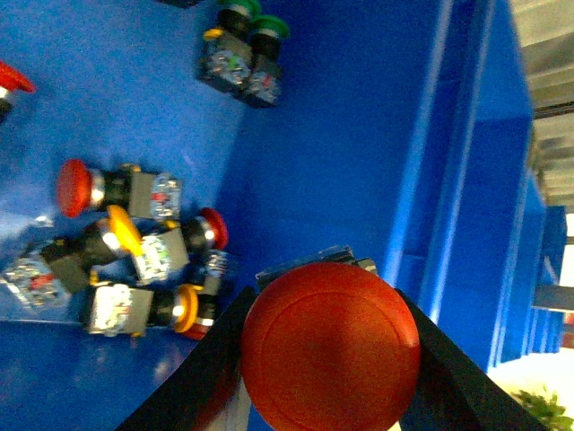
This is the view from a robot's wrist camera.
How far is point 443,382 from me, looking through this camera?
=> about 0.069 metres
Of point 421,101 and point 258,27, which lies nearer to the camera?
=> point 421,101
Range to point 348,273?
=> about 0.077 metres
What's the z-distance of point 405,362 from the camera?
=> about 0.072 metres
